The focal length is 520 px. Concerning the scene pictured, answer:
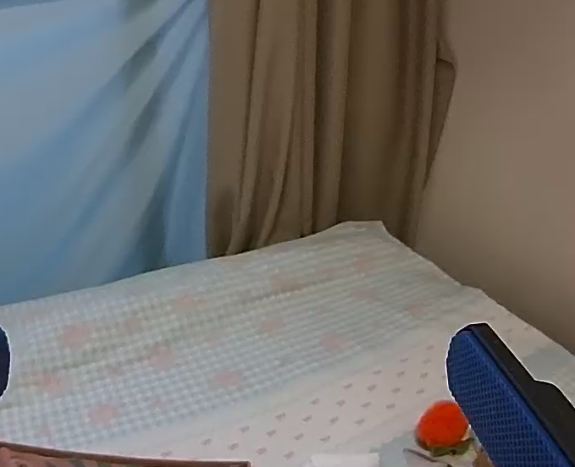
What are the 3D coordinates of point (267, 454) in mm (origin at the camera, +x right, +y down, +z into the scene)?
(-24, 341, 753)

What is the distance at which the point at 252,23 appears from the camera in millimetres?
923

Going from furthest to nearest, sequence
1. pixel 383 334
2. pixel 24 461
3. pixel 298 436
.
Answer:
pixel 383 334, pixel 298 436, pixel 24 461

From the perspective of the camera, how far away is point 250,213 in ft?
3.851

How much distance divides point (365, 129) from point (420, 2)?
329mm

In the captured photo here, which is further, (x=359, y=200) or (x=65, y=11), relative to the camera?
(x=359, y=200)

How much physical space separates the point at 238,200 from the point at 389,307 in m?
0.407

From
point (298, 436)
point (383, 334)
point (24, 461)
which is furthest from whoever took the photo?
point (383, 334)

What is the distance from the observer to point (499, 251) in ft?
3.758

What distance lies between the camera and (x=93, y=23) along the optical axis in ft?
3.060

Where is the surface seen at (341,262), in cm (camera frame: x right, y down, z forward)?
(13.2, 7.1, 126.9)

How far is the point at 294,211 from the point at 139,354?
1.652 feet

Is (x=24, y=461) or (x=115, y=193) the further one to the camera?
(x=115, y=193)

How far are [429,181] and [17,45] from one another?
1021 mm

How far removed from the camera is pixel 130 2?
973mm

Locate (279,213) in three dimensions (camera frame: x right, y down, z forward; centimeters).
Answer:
(-1.7, -4.6, 121.1)

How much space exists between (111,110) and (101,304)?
41.4 centimetres

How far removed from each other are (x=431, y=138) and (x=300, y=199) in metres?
0.365

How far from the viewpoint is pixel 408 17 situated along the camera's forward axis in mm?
1093

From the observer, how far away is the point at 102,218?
1126 millimetres

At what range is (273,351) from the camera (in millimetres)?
973

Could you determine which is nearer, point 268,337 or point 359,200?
point 268,337

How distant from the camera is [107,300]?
1046 mm
